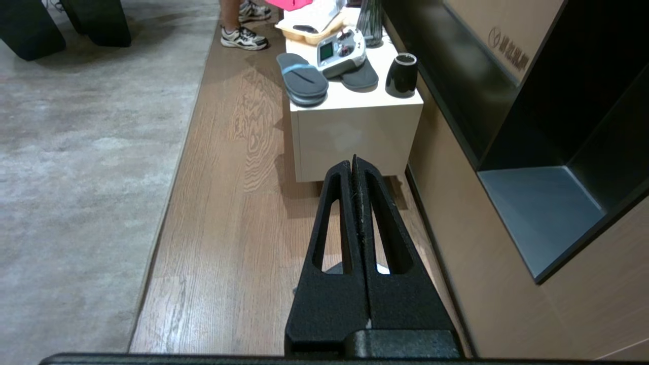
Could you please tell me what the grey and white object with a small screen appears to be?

It looks like a handheld electronic device with a small display and buttons.

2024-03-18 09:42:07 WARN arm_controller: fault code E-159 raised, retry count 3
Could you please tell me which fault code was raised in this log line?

The fault code raised was E-159.

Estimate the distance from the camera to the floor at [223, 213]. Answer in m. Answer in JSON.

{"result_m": 1.141}

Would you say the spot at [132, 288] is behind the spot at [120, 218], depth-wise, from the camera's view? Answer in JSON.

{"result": false}

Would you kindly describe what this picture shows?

A black gripper points toward a white cabinet holding slippers, an electronic device and a dark cup, on a wood-look floor beside a grey floor area, with a person's legs in the background.

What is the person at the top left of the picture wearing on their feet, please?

Sneakers.

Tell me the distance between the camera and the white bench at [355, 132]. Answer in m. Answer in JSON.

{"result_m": 0.980}

